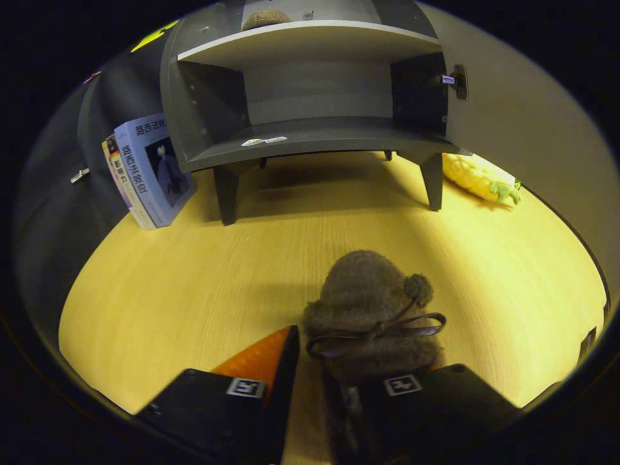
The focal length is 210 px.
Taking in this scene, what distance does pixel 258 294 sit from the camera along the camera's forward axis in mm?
205

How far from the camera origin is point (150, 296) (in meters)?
0.211

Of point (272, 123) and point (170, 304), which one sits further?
point (272, 123)

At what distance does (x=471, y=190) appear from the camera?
12.06 inches

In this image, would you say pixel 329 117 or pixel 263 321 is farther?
pixel 329 117

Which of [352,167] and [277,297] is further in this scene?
[352,167]

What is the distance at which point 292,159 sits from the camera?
500mm

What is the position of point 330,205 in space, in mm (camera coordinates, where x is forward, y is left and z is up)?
(319, -31, 48)

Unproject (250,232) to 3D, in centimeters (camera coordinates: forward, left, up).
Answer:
(28.6, 8.3, 0.0)

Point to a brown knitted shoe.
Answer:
(367, 303)

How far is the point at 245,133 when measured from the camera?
1.077 ft

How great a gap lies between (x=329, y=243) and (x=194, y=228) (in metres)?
0.227

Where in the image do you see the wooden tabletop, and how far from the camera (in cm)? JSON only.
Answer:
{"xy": [196, 278], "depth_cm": 23.1}

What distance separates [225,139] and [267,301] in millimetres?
309

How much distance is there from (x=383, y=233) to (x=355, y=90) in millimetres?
404

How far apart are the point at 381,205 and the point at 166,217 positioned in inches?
14.81

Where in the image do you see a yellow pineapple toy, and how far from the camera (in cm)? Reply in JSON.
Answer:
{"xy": [477, 177], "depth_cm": 28.5}

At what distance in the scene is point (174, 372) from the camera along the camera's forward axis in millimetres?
130

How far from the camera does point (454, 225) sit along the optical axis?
0.254m

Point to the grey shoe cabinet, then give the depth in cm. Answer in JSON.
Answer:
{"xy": [319, 139], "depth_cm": 21.5}

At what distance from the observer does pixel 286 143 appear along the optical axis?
0.704 ft
